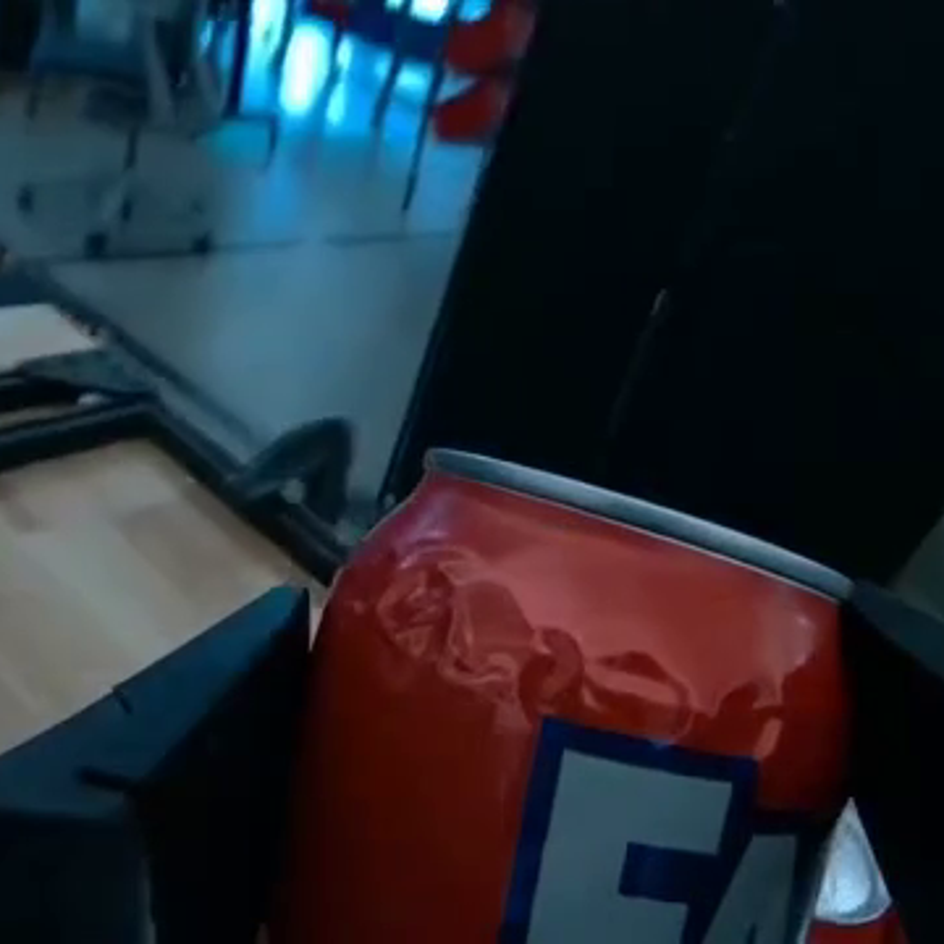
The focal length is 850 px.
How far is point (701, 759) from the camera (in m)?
0.08
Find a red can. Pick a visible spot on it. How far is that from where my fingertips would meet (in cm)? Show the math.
Where the fingertips would meet: at (550, 622), depth ≈ 10.9 cm
Red can: at (572, 772), depth ≈ 7.5 cm
Forward = object depth − fingertip depth = 7.5 − 10.9 = -3.4 cm
Right of the fingertips ≈ -0.1 cm
Down from the fingertips ≈ 0.7 cm
Distance = √(forward² + right² + down²) = √((-3.4)² + (-0.1)² + 0.7²) = 3.5 cm
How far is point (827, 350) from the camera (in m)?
1.26
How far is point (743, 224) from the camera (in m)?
1.26
